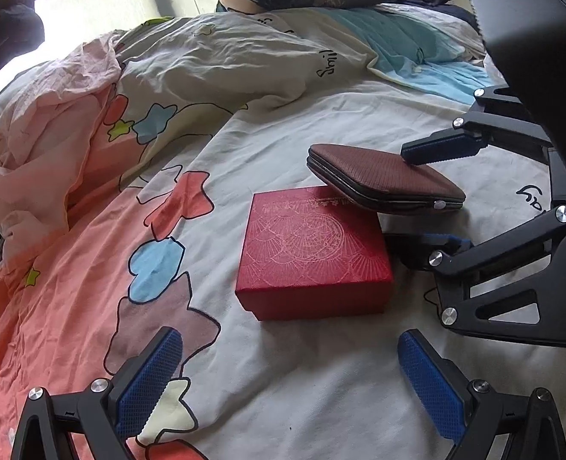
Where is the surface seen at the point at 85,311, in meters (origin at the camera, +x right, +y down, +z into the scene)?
(-0.164, 0.062, 0.165)

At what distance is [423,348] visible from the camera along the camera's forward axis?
0.276 ft

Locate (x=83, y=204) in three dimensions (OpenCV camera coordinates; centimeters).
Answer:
(-27.0, -4.1, 28.1)

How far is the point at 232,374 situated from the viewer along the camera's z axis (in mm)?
119

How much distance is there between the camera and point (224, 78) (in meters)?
0.29

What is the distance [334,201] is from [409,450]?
0.424ft

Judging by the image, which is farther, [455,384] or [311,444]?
[311,444]

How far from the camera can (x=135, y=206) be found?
0.789ft

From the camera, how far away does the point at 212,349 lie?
13.2 centimetres

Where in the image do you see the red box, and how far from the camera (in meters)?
(313,256), 0.115 meters

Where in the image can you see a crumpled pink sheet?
[42,141]

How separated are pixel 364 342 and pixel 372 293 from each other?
27 millimetres

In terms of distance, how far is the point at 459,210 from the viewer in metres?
0.15

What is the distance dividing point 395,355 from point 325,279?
0.170ft

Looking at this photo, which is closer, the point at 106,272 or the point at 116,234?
the point at 106,272

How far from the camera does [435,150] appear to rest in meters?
0.13

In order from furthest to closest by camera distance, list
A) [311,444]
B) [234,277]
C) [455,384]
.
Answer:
1. [234,277]
2. [311,444]
3. [455,384]

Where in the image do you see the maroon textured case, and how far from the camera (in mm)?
(380, 176), 118 mm

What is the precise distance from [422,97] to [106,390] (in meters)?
0.38

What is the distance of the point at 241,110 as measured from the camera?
0.984ft
